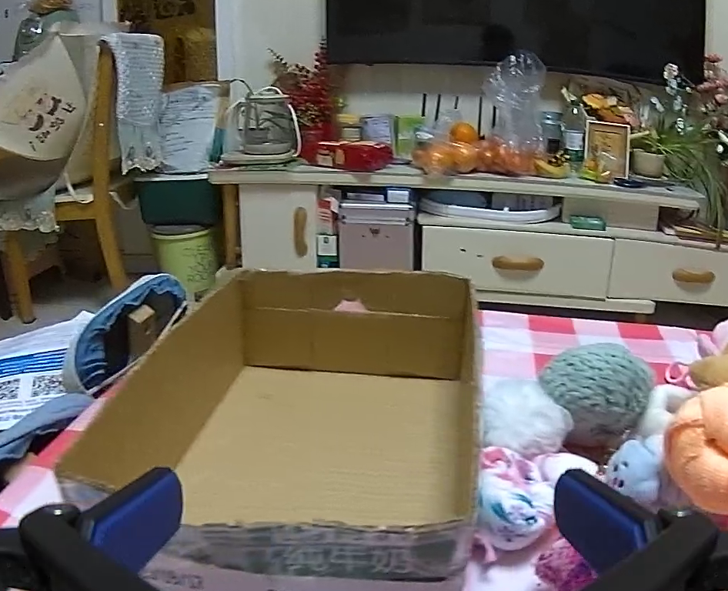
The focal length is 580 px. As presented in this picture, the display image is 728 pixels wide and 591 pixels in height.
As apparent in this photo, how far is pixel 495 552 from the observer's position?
296 mm

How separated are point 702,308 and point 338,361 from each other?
1.292 meters

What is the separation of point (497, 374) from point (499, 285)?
933 mm

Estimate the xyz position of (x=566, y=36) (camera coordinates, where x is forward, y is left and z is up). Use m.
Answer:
(1.336, -0.525, 0.688)

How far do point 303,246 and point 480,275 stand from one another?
0.443m

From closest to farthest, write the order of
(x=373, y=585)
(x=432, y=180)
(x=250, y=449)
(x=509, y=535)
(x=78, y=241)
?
(x=373, y=585) → (x=509, y=535) → (x=250, y=449) → (x=432, y=180) → (x=78, y=241)

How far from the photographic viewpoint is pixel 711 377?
324 mm

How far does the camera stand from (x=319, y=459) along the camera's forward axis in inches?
14.90

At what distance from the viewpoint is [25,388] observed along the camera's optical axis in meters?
0.584

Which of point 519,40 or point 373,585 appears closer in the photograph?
point 373,585

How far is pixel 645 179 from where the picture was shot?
1.321 meters

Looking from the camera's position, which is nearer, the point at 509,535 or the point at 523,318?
the point at 509,535

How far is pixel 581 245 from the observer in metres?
1.307

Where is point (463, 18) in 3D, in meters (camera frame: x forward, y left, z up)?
(1.363, -0.256, 0.726)

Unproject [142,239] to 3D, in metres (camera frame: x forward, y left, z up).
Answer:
(1.675, 0.680, 0.178)

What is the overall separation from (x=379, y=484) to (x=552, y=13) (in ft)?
4.536

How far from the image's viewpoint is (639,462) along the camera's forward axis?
12.12 inches

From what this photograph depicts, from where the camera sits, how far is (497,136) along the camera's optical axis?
132.5 centimetres

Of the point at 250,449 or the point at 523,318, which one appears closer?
the point at 250,449

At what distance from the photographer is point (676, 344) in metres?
0.509

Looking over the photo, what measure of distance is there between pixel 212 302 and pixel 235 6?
138.0 centimetres

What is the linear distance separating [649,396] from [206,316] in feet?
1.028

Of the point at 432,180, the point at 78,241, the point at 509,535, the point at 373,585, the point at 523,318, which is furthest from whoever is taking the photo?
the point at 78,241
